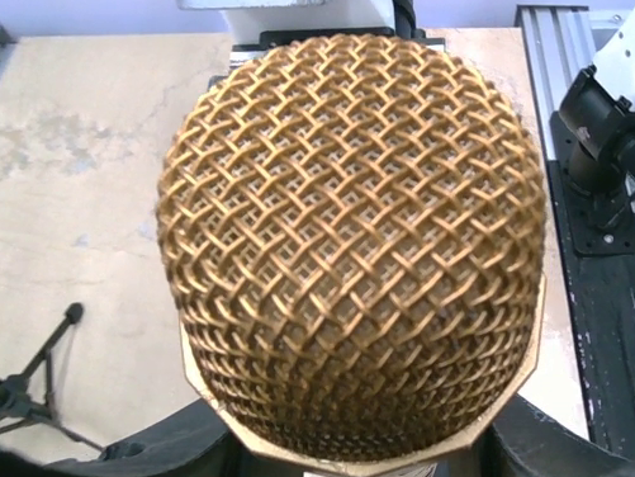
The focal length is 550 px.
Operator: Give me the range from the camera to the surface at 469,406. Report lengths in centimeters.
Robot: Somewhere near 6.7 centimeters.
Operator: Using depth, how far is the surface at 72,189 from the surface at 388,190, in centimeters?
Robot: The distance is about 69.4 centimeters.
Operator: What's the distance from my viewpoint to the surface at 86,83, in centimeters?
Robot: Close to 78.2 centimeters.
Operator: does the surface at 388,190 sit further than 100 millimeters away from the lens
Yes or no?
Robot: no
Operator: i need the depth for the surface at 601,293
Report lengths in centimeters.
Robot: 51.2 centimeters.
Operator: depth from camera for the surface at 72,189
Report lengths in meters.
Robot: About 0.688 meters from the camera.
